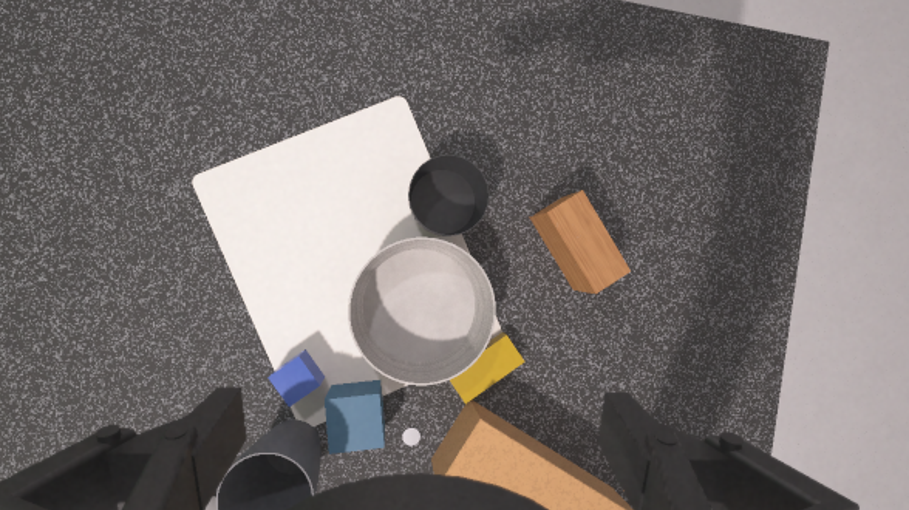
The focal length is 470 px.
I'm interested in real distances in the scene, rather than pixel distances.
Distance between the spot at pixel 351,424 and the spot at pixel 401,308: 5.0 in
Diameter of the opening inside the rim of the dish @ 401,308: 5.4 in
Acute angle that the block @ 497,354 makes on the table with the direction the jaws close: 35°
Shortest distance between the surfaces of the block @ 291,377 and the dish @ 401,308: 2.2 in
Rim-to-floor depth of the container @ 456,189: 2.2 in
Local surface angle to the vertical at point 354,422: 90°
